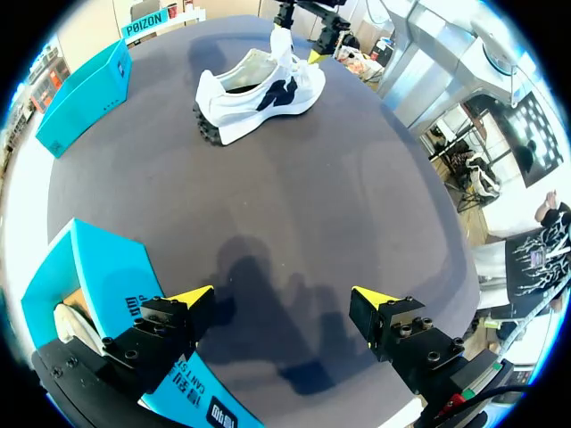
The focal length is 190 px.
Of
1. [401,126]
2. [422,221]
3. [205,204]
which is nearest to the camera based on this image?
[205,204]

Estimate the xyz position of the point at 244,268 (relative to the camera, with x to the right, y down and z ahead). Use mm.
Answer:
(-53, 67, 240)

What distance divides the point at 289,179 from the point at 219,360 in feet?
0.953

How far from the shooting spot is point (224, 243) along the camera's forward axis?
9.64 inches

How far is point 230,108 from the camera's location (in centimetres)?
23.0

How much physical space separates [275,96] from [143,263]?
0.320 metres

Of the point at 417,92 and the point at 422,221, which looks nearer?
the point at 422,221

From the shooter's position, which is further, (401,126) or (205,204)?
(401,126)

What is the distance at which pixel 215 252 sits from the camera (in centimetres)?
24.0

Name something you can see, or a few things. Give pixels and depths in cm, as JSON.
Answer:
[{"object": "shoe", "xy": [260, 94], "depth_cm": 23.6}]

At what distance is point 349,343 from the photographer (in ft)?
0.757

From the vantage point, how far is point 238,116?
9.95 inches

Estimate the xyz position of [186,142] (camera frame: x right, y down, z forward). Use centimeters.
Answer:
(-17.1, -13.3, 27.8)

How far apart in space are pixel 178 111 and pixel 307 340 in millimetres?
468

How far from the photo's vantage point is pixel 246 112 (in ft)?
0.834

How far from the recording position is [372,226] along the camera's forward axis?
0.290 m

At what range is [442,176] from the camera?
149.6cm

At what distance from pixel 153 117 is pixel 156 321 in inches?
15.96
